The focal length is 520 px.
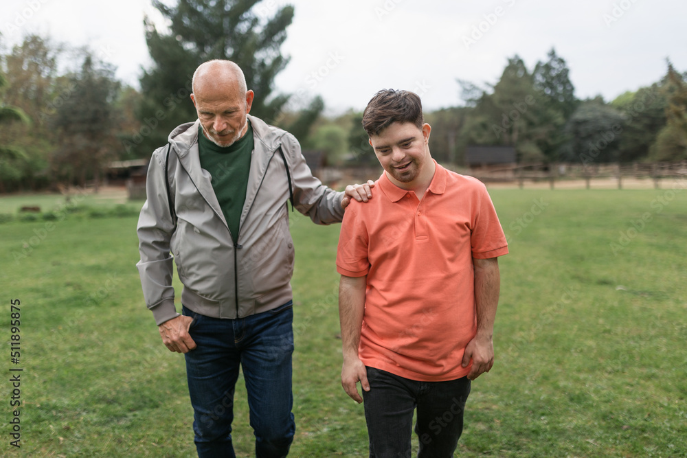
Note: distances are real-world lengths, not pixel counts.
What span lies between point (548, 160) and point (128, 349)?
5632cm

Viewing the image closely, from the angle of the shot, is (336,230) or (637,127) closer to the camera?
(336,230)

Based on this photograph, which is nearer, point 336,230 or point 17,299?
point 17,299

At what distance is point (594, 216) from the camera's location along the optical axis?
1519 cm

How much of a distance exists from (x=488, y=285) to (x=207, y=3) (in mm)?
24975

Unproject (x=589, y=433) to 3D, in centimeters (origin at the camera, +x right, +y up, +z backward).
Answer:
(161, -135, -343)

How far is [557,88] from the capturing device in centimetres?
6400

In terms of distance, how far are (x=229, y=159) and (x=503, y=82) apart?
60.9 m

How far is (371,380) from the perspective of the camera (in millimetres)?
2135

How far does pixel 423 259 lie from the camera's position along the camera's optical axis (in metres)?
2.08

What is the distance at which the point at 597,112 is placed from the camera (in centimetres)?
5456

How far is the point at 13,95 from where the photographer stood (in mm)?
45000

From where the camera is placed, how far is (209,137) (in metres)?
2.48

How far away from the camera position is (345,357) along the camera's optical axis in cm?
222

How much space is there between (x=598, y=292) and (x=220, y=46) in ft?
65.4

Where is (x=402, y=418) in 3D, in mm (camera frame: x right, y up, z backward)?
(238, -760, -2090)

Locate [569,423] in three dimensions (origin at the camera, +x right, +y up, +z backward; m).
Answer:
(1.55, -1.33, -3.58)

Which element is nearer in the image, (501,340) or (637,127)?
(501,340)

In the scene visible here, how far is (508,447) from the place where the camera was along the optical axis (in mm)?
3324

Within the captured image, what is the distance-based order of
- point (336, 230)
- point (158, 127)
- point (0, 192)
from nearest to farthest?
point (336, 230), point (158, 127), point (0, 192)

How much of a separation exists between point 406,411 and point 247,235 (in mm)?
1044

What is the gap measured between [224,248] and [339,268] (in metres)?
0.56

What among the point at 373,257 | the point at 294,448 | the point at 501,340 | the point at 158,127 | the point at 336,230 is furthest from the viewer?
the point at 158,127
